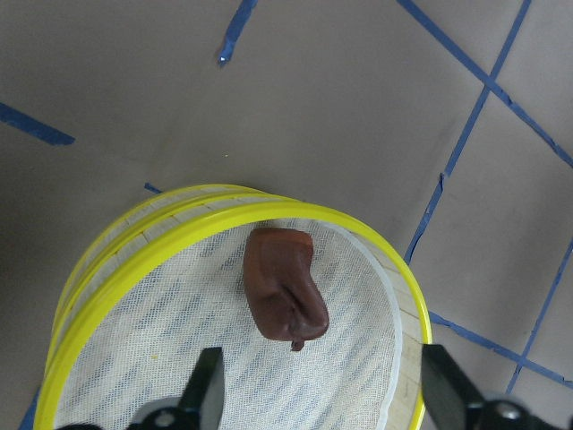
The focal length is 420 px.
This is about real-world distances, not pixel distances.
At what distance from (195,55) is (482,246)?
1.109 ft

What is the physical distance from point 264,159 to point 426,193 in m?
0.166

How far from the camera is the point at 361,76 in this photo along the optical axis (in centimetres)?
33.9

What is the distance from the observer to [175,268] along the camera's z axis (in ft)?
0.722

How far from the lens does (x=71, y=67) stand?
0.835 ft

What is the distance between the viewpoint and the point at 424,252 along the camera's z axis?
407mm

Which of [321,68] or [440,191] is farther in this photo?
[440,191]

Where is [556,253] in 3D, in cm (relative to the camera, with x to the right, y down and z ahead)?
(31.2, 4.4, 49.5)

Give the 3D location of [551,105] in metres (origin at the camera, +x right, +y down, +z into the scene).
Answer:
(0.272, -0.117, 0.440)

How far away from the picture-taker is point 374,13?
0.332m

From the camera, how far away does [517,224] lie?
1.497ft

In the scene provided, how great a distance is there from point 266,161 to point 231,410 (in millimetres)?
174

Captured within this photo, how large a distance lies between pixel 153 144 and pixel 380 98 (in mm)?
187

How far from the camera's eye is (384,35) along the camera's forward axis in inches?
13.40

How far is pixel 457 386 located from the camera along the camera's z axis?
4.91 inches

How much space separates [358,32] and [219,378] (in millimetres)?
286

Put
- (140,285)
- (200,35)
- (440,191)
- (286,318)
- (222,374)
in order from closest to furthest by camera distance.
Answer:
1. (222,374)
2. (140,285)
3. (286,318)
4. (200,35)
5. (440,191)

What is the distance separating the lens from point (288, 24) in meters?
0.306

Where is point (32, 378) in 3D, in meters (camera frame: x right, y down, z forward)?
(-0.175, 0.109, 0.278)

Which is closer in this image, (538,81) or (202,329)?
(202,329)

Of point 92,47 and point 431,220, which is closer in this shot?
point 92,47

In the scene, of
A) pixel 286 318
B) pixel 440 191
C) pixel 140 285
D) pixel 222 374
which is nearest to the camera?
pixel 222 374

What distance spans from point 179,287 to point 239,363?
6.6 cm
